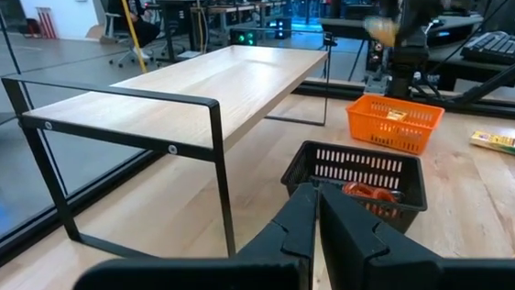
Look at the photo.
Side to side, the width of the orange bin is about 0.142 m.
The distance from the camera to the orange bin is 0.509 m.
